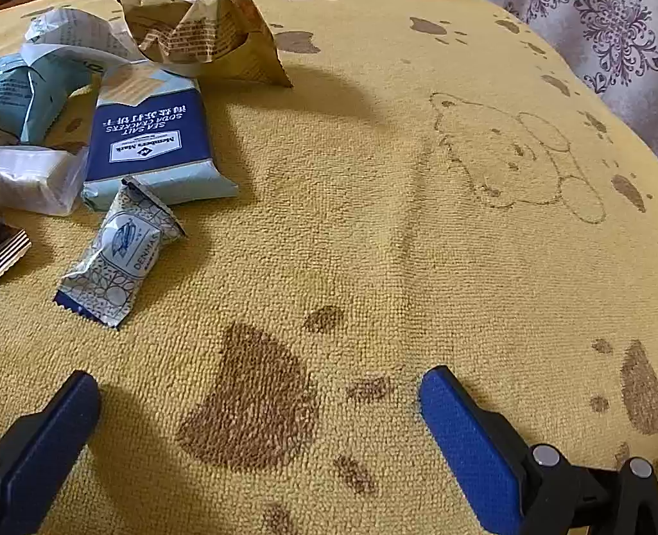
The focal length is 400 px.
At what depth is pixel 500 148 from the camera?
0.199m

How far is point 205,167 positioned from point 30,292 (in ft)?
0.271

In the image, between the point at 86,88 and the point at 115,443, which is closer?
the point at 115,443

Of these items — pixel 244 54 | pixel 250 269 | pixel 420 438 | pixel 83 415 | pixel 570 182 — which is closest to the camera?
pixel 83 415

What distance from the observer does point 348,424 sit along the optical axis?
108 mm

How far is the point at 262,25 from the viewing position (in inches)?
6.41

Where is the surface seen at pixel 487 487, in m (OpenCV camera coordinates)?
(0.038, 0.049, 0.074)

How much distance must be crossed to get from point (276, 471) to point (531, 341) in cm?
9.8

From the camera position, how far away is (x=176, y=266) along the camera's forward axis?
5.14 inches

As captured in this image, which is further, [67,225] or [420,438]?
[67,225]

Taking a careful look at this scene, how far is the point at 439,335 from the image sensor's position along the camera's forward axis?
0.128 m

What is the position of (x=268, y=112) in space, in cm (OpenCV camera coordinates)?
(-2.9, -8.0, 19.0)

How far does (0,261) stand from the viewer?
113mm

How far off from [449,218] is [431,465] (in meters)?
0.098

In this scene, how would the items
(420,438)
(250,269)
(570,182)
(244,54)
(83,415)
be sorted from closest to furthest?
(83,415) < (420,438) < (250,269) < (244,54) < (570,182)

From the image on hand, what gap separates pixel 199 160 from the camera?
140 mm

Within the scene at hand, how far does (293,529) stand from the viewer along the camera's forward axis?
0.089 m

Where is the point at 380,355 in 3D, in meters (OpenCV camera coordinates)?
(0.017, 0.027, 0.122)

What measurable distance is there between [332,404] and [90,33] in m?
0.235

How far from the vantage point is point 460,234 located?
0.156 m

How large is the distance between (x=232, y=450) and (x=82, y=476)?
0.150 feet

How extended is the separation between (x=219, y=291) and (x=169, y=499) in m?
0.069

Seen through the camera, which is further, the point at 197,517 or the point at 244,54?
the point at 244,54
